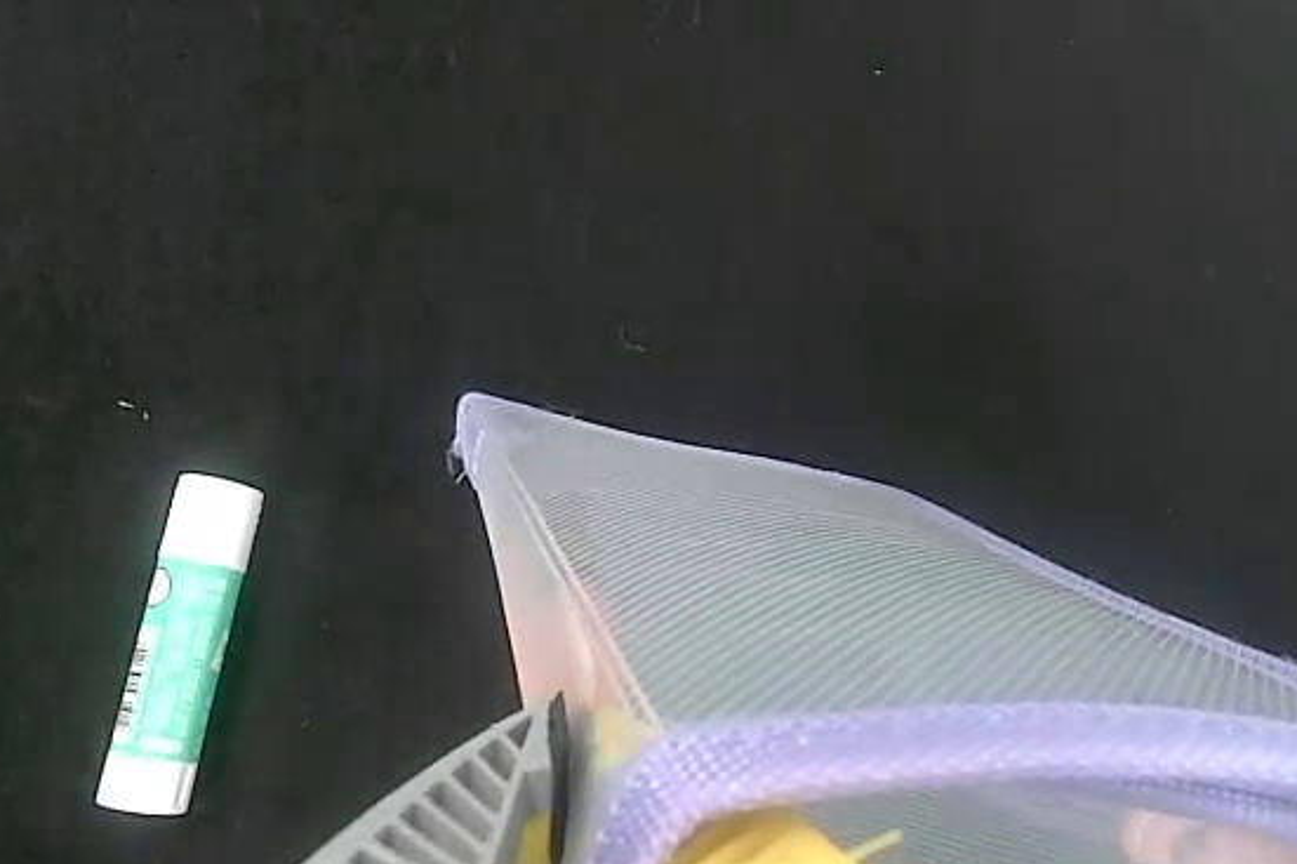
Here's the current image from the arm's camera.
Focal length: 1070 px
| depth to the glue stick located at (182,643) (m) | 0.264 |
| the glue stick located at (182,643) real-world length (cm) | 8.3 |
